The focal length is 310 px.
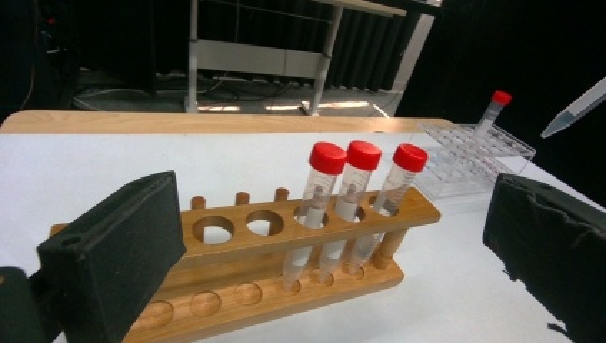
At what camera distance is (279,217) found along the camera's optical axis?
0.632ft

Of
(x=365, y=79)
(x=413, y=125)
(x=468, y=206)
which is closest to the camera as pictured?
(x=468, y=206)

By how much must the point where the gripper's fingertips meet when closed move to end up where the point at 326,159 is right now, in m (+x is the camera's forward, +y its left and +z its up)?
(0.058, -0.003, 0.015)

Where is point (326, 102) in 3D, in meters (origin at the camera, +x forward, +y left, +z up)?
(2.278, -0.172, 0.514)

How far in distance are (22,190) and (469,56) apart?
1.564 meters

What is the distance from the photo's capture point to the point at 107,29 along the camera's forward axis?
1.520m

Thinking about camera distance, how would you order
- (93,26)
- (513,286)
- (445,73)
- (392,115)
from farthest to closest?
(392,115)
(93,26)
(445,73)
(513,286)

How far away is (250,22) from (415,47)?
1.507m

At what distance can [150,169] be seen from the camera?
1.085 feet

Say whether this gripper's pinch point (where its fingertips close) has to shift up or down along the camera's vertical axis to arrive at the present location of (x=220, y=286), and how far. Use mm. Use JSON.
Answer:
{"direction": "down", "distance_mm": 74}

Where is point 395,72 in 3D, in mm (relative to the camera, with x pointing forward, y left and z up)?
(2658, -789, 859)

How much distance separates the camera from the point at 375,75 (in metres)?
2.620

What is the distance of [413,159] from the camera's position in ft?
0.648

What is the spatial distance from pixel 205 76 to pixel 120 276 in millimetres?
2283

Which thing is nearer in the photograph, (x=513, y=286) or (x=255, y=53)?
(x=513, y=286)

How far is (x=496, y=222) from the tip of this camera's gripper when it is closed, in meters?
0.053

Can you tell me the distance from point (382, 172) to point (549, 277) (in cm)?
37.0

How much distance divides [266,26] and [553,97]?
1.611 metres

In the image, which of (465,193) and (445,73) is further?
(445,73)

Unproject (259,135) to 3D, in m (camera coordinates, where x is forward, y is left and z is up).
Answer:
(0.442, 0.062, 0.053)

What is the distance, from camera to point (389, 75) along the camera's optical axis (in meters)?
2.675

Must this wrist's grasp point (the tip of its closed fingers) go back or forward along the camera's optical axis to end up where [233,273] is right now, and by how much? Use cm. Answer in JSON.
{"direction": "forward", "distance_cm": 11.8}

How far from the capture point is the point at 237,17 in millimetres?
1874

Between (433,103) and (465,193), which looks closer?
(465,193)

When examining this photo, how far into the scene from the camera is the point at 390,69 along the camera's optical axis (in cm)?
264.9

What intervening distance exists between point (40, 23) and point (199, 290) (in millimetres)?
1389

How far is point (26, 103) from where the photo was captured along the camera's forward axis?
1.135 meters
